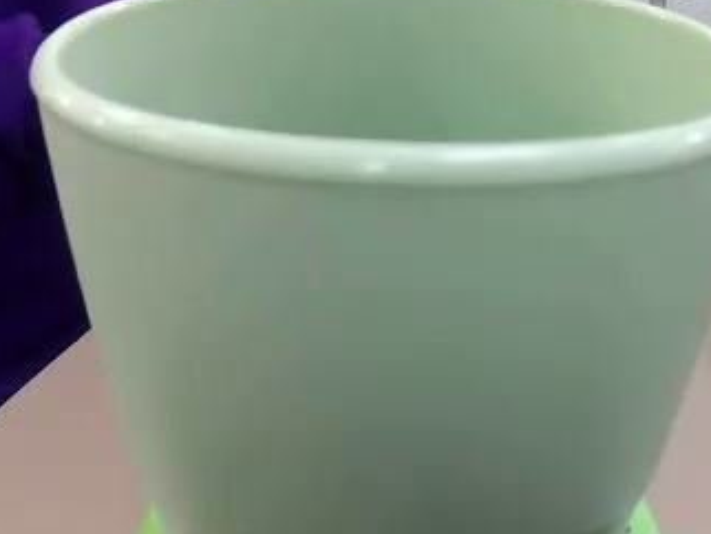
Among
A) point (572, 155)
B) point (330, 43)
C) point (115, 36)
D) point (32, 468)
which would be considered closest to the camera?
point (572, 155)

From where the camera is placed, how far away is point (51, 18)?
18.32 inches

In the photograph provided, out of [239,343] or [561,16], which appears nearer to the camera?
[239,343]

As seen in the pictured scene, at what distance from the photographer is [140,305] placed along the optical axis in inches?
2.60

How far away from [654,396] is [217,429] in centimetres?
4.1

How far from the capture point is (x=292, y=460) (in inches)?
2.70

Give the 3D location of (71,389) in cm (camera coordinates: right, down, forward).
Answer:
(-12.0, 5.2, 32.1)

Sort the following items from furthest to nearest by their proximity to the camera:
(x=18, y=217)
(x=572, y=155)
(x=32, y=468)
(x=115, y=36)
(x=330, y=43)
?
(x=18, y=217) > (x=32, y=468) > (x=330, y=43) > (x=115, y=36) > (x=572, y=155)

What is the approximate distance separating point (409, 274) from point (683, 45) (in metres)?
0.055

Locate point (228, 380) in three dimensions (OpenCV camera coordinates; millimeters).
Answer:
(-10, 9, 65)

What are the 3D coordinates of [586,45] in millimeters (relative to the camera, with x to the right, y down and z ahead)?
(31, -30, 102)

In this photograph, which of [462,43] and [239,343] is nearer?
[239,343]

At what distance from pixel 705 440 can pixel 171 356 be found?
28.9 centimetres

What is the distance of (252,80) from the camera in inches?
4.26

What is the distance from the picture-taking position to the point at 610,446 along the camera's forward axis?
0.073m

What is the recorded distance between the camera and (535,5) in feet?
0.346

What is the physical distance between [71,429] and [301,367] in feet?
0.875

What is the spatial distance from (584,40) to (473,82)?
1.8 centimetres

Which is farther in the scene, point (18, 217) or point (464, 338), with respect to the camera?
point (18, 217)

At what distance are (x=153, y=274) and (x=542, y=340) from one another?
1.22 inches

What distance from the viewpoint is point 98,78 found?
0.085m

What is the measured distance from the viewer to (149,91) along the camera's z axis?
9.5 cm

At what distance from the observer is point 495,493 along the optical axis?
2.77 inches
